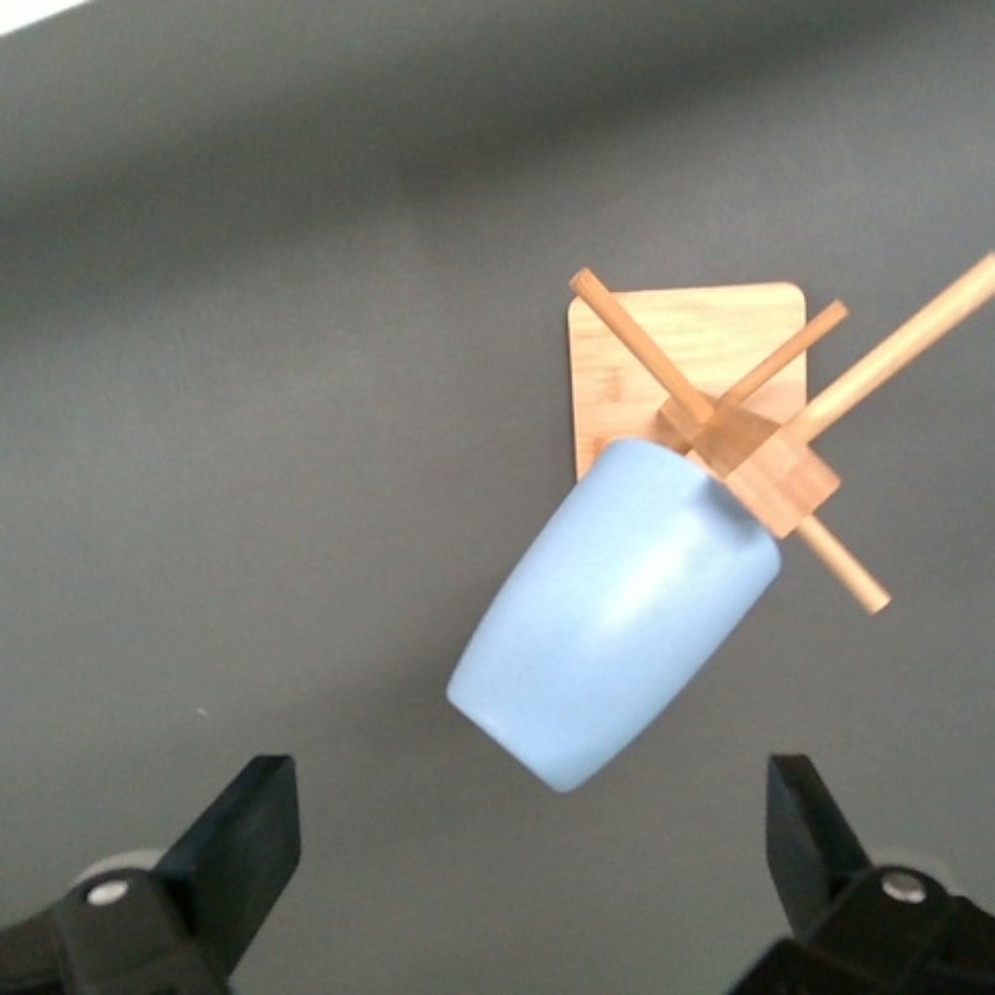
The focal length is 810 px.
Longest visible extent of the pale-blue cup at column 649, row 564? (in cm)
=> 10.5
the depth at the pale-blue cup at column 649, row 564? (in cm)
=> 25.1
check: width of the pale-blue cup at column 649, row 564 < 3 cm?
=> nope
